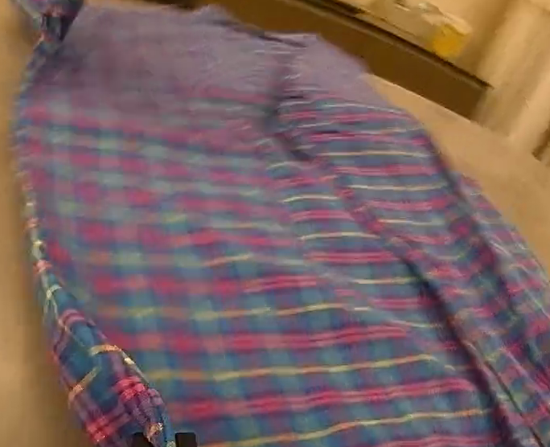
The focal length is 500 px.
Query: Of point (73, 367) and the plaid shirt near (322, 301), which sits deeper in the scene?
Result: The plaid shirt near (322, 301)
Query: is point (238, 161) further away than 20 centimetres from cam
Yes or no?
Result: Yes
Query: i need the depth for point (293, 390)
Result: 17.7 centimetres
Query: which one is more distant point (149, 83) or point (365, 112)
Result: Point (365, 112)
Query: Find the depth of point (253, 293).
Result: 20.8 centimetres
